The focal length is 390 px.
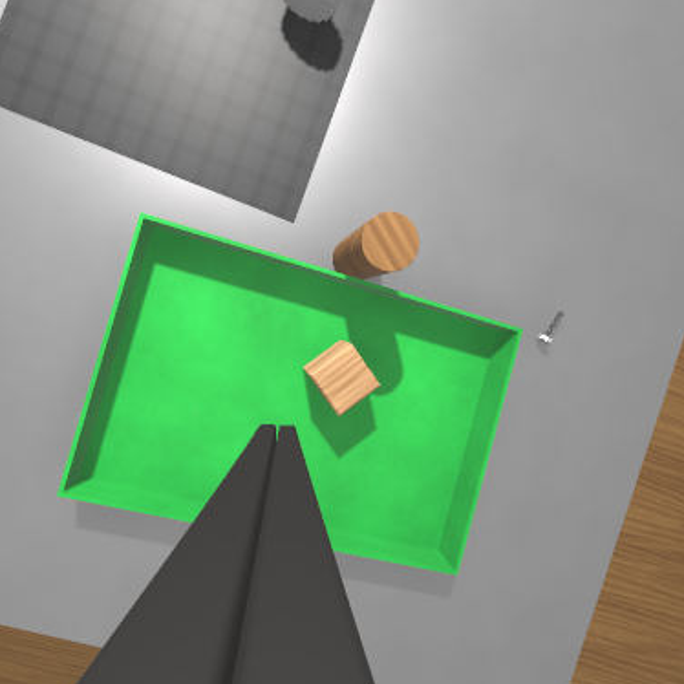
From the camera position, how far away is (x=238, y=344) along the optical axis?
0.31 metres

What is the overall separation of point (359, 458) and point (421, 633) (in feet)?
0.56

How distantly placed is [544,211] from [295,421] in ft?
0.96

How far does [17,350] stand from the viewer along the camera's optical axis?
0.895ft

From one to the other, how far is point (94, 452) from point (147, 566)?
0.331ft

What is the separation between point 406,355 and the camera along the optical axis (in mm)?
343

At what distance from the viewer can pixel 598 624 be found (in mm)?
1284

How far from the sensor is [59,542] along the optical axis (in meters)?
0.29

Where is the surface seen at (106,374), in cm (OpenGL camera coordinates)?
(-17.7, -2.3, -28.0)

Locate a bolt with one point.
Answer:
[551, 328]

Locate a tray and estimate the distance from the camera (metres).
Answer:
(242, 368), 0.311 metres

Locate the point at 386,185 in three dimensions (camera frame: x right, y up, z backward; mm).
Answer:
(37, 135, -329)

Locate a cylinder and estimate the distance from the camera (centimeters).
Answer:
(377, 247), 24.3 centimeters

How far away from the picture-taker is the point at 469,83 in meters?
0.34

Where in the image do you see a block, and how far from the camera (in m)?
[341, 377], 0.291 m

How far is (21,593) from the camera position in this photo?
0.949 ft

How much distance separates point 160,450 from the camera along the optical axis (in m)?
0.30
